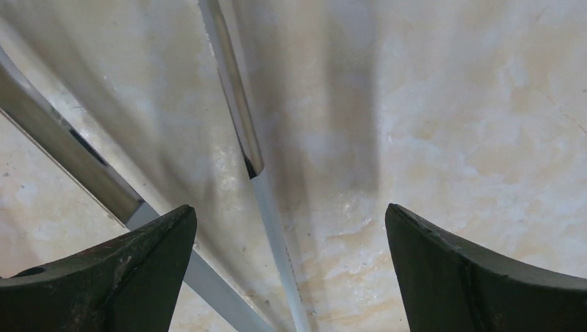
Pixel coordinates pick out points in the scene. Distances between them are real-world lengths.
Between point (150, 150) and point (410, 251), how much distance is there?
0.121 metres

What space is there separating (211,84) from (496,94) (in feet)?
0.428

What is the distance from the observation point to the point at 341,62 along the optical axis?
0.449 ft

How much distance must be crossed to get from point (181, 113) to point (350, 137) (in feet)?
0.255

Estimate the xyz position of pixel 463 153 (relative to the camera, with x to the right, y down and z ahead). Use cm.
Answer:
(8.5, -0.6, 15.6)

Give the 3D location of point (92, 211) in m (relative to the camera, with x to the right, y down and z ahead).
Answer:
(-0.100, 0.023, 0.159)

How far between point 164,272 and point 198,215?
51 millimetres

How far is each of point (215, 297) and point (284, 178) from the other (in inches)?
3.30

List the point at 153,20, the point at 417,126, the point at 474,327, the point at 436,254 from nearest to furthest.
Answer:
the point at 474,327 → the point at 436,254 → the point at 153,20 → the point at 417,126

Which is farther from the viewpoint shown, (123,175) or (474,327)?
(123,175)

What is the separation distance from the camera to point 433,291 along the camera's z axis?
9.7 centimetres

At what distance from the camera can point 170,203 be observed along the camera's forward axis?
159 mm

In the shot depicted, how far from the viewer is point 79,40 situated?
0.423ft

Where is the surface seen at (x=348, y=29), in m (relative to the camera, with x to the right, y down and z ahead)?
(0.023, -0.057, 0.132)

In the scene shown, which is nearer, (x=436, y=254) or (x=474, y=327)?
(x=474, y=327)

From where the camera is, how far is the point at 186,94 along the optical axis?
13.9 cm

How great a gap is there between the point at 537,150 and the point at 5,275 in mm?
287

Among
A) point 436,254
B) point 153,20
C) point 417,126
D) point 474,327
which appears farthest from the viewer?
point 417,126

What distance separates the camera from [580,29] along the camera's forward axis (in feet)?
0.446

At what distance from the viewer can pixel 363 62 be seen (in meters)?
0.137

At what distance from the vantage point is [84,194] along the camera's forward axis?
0.509 ft

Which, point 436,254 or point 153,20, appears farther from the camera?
point 153,20

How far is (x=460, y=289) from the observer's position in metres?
0.081
